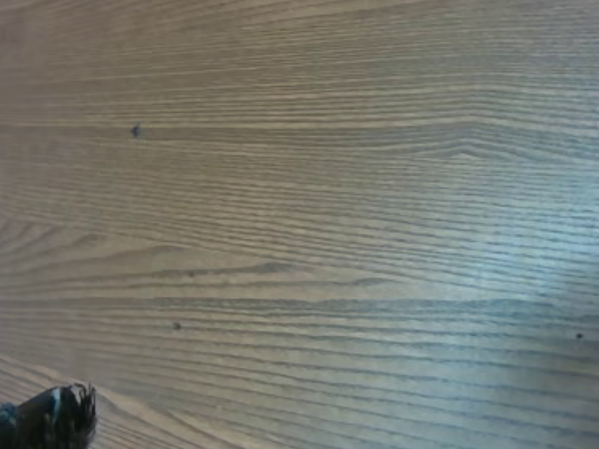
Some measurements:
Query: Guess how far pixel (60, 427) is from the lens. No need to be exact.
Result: 9 centimeters.
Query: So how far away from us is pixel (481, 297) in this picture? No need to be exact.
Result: 29 centimeters.
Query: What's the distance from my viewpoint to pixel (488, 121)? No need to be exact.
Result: 30 centimeters.
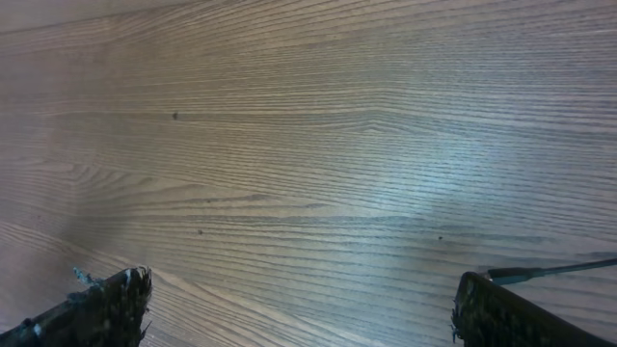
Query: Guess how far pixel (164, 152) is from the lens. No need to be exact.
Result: 43 centimeters.
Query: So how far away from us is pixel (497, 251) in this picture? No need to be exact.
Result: 26 centimeters.
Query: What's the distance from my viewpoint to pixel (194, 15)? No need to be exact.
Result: 44 centimeters.
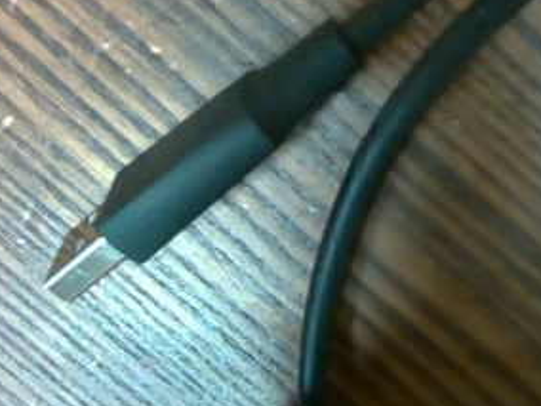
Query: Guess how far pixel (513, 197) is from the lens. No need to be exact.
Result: 8 centimeters.
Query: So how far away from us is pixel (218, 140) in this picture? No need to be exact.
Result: 7 centimeters.
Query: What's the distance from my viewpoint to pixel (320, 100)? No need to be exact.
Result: 8 centimeters.
